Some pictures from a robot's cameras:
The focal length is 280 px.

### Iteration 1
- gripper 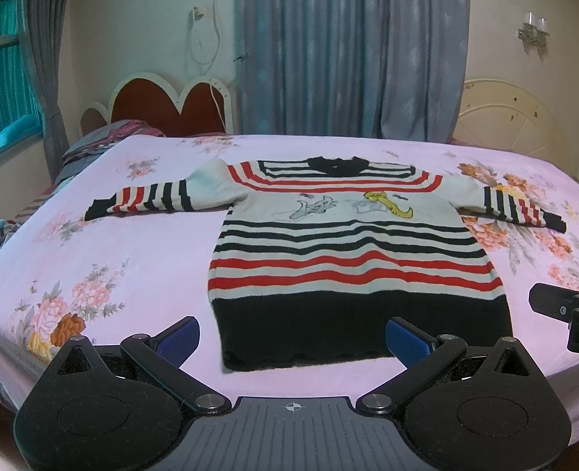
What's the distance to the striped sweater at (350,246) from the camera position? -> 39.4 cm

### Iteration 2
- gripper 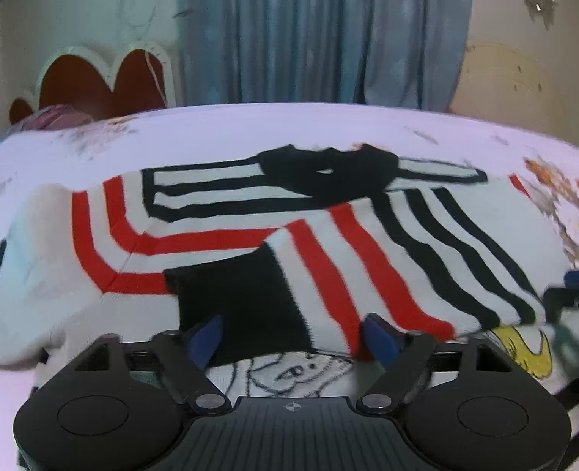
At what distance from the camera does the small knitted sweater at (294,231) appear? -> 19.0 cm
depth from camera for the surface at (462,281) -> 16.4 cm
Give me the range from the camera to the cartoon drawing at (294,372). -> 12.8 cm
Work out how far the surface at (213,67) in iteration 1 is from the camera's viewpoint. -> 165.0 cm

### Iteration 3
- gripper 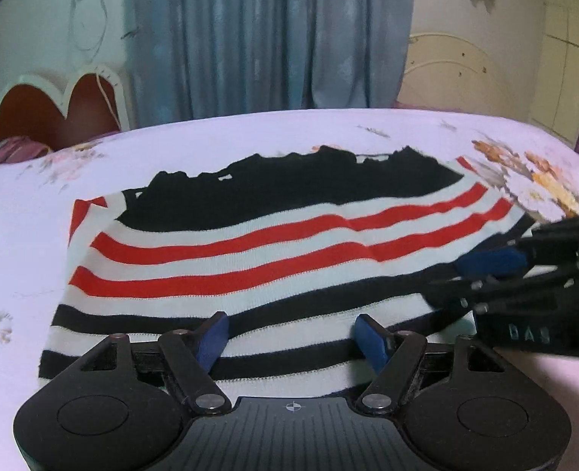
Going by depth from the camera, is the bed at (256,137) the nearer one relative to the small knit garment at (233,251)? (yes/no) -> No
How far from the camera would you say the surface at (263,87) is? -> 133.1 cm
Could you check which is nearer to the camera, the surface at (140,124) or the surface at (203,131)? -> The surface at (203,131)

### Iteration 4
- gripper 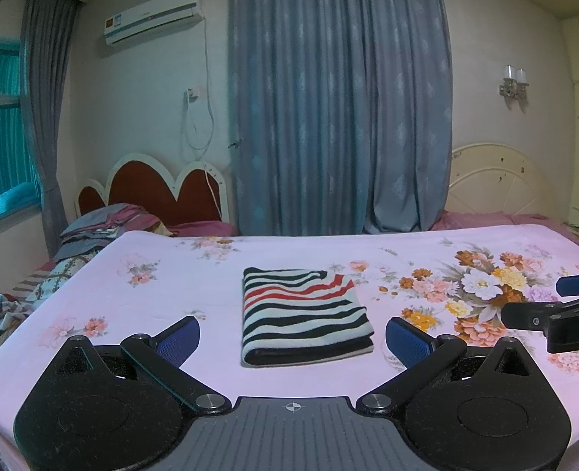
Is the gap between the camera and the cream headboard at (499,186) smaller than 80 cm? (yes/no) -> No
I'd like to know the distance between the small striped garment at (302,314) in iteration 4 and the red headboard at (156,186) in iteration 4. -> 179.8 cm
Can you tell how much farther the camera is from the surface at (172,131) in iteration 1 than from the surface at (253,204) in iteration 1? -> 134.0 cm
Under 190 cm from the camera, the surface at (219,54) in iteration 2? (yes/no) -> Yes
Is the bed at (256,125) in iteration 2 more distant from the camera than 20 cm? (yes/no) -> Yes
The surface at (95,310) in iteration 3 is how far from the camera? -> 14.8 cm
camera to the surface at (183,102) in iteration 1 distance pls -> 175.2 cm
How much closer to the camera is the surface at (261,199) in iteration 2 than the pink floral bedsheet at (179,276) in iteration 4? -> 45.9 cm
